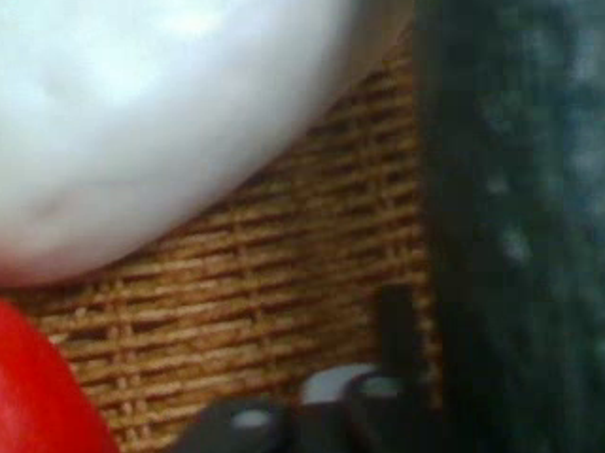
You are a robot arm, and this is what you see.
From where the picture was taken, the white vegetable at pixel (123, 46) is about one hundred ninety-eight millimetres away.
Point (146, 218) and the white vegetable at pixel (123, 46) are thirty-three millimetres apart.
Of the cucumber at pixel (537, 74) and point (146, 218), the one nearer the lens is the cucumber at pixel (537, 74).
Looking at point (369, 89) and point (481, 65), the one further back is point (369, 89).
Point (354, 78) appears at a camera distance of two hundred twenty-five millimetres.
The distance separating the cucumber at pixel (537, 74) and point (369, 89) is roughly one hundred ten millimetres.
Seen from the camera, point (242, 267) lies further off than point (155, 148) by about forty-one millimetres.
